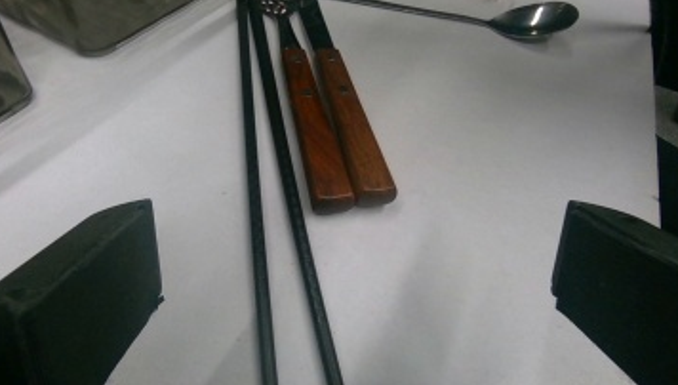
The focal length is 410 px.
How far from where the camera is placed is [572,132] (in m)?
0.22

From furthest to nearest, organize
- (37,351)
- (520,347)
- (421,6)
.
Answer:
1. (421,6)
2. (520,347)
3. (37,351)

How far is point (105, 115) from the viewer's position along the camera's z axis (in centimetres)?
17.5

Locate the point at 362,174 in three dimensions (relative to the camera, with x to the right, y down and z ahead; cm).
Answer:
(0.9, -0.7, 16.1)

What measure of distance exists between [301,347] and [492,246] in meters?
0.09

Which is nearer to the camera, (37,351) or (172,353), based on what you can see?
(37,351)

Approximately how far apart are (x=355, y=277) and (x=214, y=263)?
0.05 meters

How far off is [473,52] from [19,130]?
241 mm

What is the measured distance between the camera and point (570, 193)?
19.2 centimetres

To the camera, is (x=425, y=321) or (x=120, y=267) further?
(x=425, y=321)

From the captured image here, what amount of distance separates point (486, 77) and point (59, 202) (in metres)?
0.22

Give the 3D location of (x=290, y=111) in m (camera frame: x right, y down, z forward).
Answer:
(-0.023, -0.038, 0.194)

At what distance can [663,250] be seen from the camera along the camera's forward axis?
6.6 centimetres

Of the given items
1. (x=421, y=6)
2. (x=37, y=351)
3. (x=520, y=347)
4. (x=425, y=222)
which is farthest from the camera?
(x=421, y=6)

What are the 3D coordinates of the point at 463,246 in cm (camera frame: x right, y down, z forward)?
(4.8, 2.1, 16.4)

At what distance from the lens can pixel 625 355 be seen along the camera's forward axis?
0.07 meters

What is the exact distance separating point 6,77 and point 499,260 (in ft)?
0.69

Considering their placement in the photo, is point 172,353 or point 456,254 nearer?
point 172,353

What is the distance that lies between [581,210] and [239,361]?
100mm

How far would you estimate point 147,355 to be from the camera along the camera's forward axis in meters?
0.12

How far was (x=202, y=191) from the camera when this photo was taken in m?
0.16

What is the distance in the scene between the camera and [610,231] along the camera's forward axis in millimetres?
72

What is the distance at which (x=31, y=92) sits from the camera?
172mm
